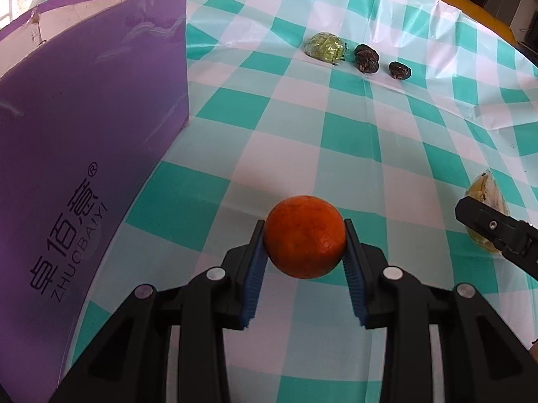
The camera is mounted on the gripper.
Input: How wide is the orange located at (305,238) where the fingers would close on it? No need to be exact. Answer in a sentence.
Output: The orange located at (305,238) is roughly 3 centimetres across.
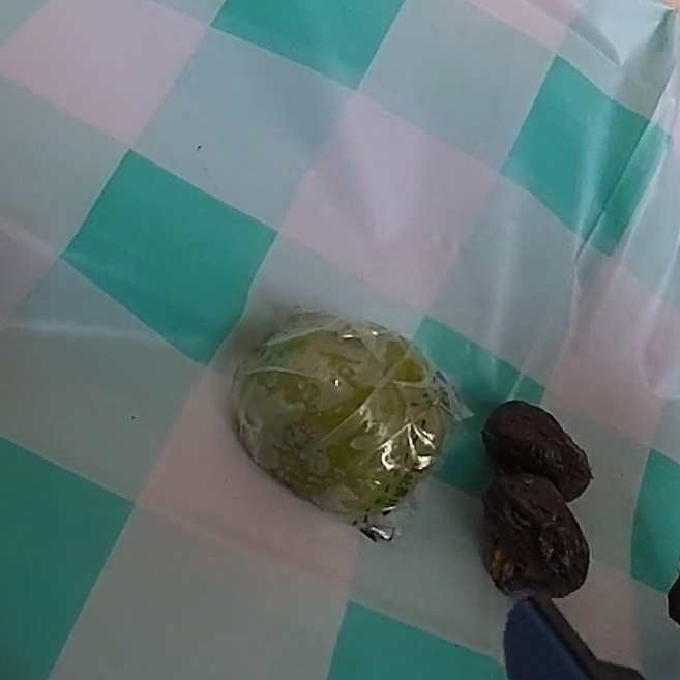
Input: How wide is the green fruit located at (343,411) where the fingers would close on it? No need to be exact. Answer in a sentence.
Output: The green fruit located at (343,411) is roughly 6 centimetres across.
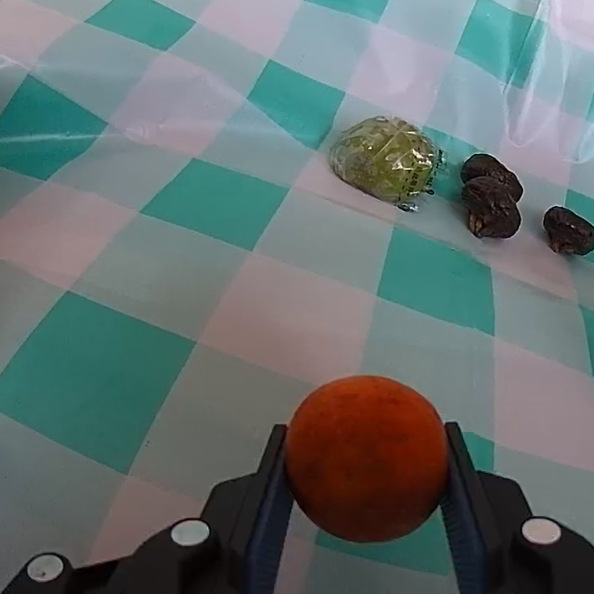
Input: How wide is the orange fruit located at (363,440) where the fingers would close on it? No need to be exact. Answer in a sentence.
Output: The orange fruit located at (363,440) is roughly 3 centimetres across.
